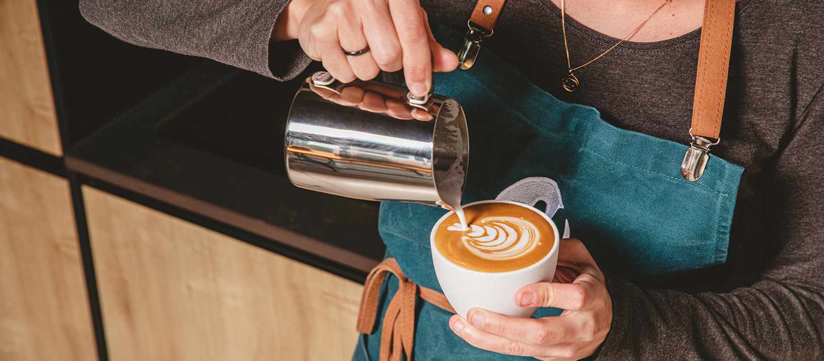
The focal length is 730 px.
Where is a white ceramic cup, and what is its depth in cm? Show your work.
Pixel: (490, 282)
Endpoints: (439, 282), (554, 268)
Size in pixels = √((554 - 439)² + (282 - 268)²) = 116 px
Actual size ≈ 8.4 cm
Distance = focal length · actual size / size in pixels = 730 · 8.4 / 116 = 52.9 cm
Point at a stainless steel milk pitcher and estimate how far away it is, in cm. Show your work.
Pixel: (376, 143)
Endpoints: (287, 125), (468, 161)
Size in pixels = √((468 - 287)² + (161 - 125)²) = 185 px
Actual size ≈ 13.5 cm
Distance = focal length · actual size / size in pixels = 730 · 13.5 / 185 = 53.3 cm
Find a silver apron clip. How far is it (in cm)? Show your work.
Pixel: (696, 158)
Endpoints: (687, 180), (704, 137)
Size in pixels = √((704 - 687)² + (180 - 137)²) = 46 px
Actual size ≈ 3.6 cm
Distance = focal length · actual size / size in pixels = 730 · 3.6 / 46 = 57.1 cm
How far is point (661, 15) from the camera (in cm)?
61.9
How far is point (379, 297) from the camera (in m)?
0.776
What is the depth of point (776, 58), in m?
0.584
